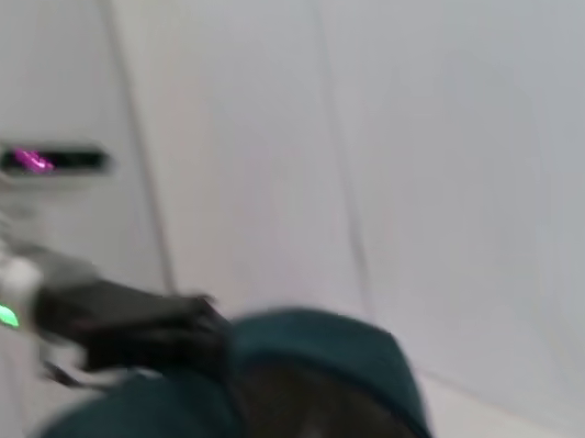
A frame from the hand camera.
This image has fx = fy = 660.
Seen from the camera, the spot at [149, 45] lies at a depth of 1.2 meters.
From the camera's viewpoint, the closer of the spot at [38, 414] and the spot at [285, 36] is the spot at [285, 36].
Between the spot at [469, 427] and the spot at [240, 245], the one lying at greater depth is the spot at [240, 245].
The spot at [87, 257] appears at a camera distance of 1.5 meters.
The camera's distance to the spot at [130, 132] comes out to 1.5 meters.
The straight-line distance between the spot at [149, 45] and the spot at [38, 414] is 0.9 meters.
